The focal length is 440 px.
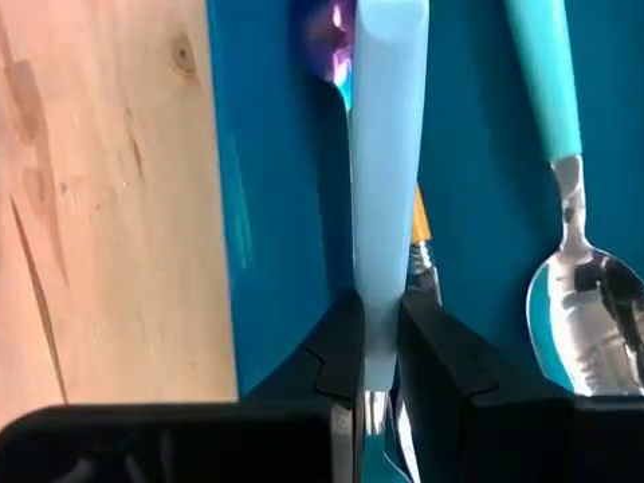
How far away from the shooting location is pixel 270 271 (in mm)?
160

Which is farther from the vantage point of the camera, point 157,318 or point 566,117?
point 157,318

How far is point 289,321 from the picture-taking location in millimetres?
159

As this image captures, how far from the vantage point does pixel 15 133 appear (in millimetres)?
177

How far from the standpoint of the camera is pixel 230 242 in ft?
0.531

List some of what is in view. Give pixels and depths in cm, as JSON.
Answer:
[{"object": "pale blue utensil handle", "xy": [388, 160], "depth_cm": 8.9}]

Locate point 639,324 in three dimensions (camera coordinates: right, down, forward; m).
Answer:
(0.100, 0.026, 0.132)

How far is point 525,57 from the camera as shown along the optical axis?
13.5 centimetres

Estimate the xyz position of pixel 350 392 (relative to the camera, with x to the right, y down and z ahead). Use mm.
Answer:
(4, 21, 61)

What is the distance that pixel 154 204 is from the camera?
0.167 metres

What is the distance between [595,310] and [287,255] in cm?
10.4

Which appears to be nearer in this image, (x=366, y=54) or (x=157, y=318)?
(x=366, y=54)

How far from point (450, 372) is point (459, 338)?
0.49 inches

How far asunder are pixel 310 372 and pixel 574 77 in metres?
0.134

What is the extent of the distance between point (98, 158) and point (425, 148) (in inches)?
4.82

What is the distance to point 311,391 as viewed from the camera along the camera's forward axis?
0.062 meters

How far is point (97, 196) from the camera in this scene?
171mm
